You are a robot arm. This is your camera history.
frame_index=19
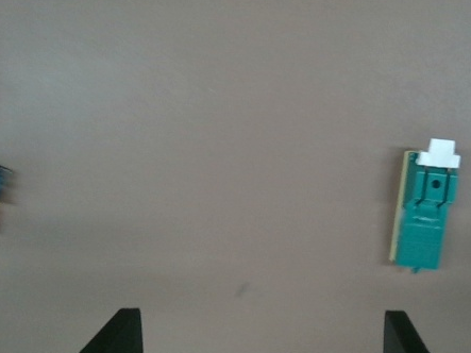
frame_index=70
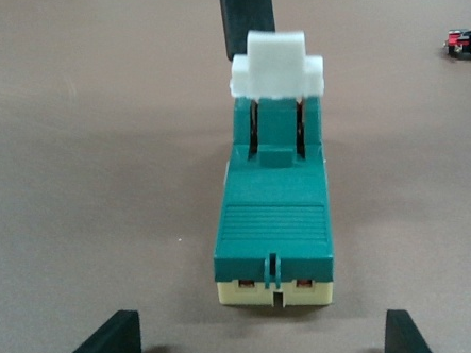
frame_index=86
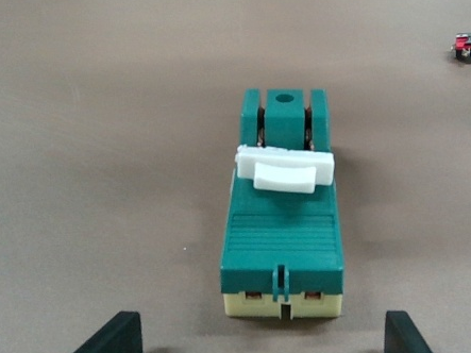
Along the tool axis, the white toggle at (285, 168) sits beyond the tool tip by 1.1 cm.
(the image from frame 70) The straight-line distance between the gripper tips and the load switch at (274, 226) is 4.5 cm.
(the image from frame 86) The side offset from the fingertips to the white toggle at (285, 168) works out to 0.9 cm to the right.
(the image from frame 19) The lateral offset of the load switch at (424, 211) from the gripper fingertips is 14.7 cm to the right.
